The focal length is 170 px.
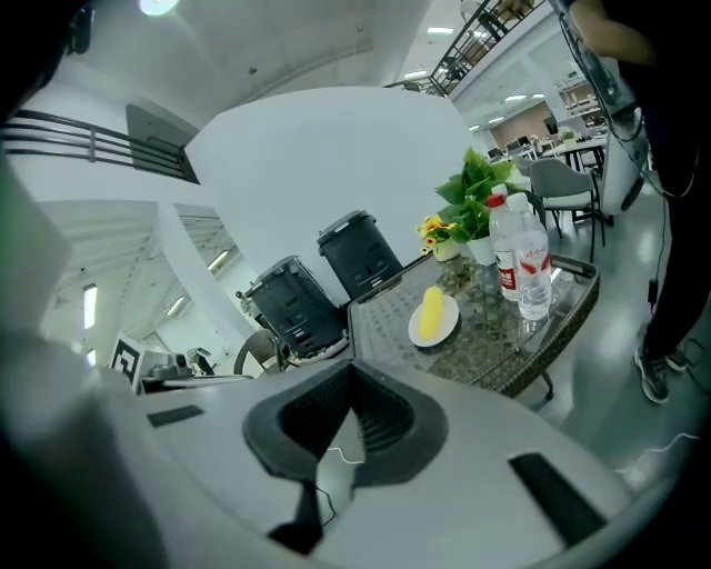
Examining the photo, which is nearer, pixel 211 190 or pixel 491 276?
pixel 491 276

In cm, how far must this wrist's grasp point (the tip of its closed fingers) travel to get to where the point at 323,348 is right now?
164.6

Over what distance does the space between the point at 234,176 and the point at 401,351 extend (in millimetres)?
2637

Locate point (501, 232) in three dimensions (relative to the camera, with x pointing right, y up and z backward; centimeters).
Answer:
(27.1, 8.5, -24.6)

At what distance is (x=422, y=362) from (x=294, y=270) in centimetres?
139.3

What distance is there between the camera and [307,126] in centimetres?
156.2

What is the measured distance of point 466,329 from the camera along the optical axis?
12.88 inches

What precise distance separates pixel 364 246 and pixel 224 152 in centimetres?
237.2

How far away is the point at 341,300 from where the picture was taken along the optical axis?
2.063m

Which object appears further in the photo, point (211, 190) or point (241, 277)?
point (241, 277)

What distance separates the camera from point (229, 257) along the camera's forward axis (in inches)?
147.09

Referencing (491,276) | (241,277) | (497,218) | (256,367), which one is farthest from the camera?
(241,277)

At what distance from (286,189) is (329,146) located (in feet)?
2.347

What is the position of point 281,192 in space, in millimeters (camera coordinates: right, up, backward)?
(-867, 1024, -1774)

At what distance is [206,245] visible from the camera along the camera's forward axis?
303.0 centimetres

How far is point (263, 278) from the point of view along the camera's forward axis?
1368 mm

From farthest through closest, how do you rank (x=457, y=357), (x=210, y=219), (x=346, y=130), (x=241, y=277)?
(x=241, y=277), (x=210, y=219), (x=346, y=130), (x=457, y=357)

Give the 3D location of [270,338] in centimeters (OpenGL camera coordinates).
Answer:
(-70.8, -50.1, -128.3)

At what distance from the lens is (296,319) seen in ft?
4.871

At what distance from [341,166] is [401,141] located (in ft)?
2.572

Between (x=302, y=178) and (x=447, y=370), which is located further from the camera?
(x=302, y=178)

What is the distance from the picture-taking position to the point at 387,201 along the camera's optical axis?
69.82 inches

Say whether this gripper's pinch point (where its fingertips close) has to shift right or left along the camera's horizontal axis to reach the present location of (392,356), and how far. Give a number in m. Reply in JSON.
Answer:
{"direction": "right", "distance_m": 0.102}

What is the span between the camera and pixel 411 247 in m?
1.903

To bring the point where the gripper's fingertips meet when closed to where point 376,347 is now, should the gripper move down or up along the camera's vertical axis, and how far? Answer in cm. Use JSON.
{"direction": "down", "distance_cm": 14.0}

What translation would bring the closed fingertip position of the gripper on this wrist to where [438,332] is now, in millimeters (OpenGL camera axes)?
(192, -67, -233)

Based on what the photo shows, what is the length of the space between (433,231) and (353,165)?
1.592 metres
